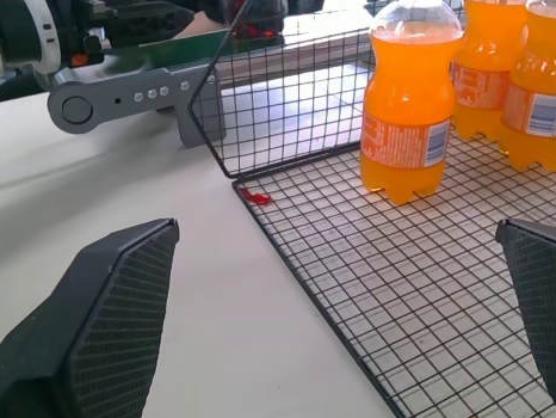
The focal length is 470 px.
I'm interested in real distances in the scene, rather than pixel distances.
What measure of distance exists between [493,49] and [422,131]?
0.365 feet

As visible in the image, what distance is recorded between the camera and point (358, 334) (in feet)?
0.823

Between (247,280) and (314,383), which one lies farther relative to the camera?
(247,280)

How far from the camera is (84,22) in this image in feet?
1.188

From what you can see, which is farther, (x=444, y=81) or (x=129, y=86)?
(x=129, y=86)

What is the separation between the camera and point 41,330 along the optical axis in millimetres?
62

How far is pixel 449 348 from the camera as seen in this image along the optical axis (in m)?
0.240

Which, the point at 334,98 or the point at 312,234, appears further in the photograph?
the point at 334,98

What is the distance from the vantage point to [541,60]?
1.058 feet

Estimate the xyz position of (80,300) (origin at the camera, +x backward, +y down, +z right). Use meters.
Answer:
(-0.066, 0.013, -0.027)

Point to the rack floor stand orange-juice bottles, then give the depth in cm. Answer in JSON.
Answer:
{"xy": [407, 80], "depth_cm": 29.6}

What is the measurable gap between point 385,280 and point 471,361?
69 millimetres

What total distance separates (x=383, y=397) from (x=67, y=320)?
0.623 ft

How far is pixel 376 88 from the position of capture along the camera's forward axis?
311 millimetres

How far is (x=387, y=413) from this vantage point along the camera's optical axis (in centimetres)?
21.4

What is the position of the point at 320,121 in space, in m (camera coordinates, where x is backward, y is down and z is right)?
(-0.464, -0.087, 0.043)

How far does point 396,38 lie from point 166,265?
9.55 inches

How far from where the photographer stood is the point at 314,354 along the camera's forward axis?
243 mm
